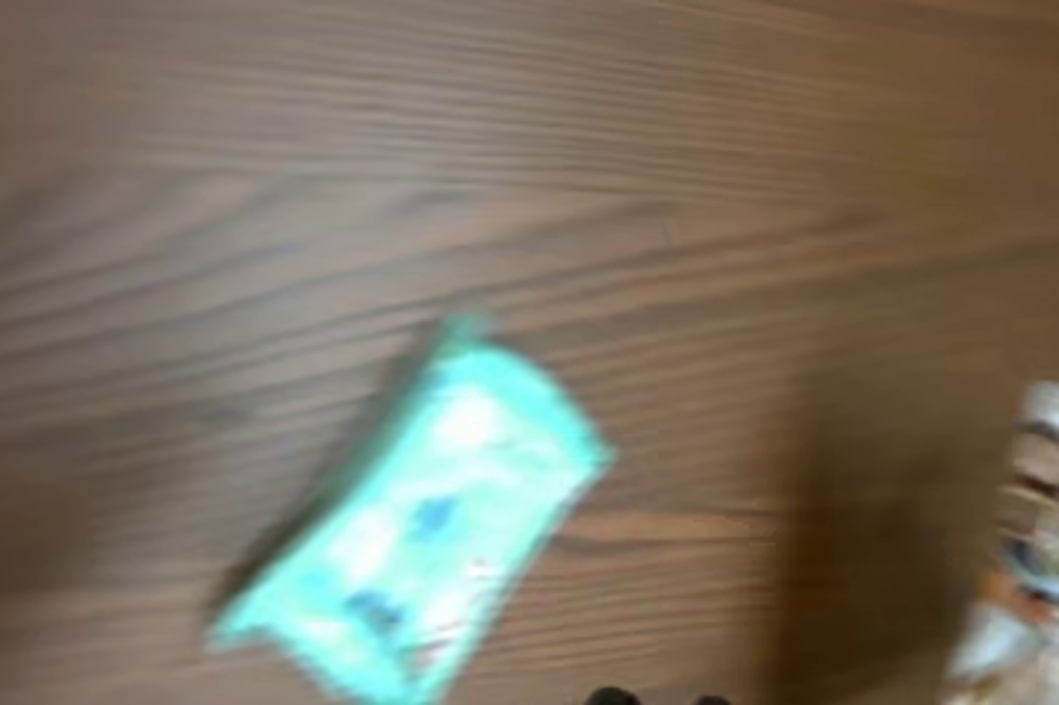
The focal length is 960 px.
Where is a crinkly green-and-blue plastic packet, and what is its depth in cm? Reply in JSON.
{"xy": [379, 600], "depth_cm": 30.1}
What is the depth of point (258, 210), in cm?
30.0
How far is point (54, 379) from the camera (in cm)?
27.7
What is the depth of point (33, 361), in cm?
27.4
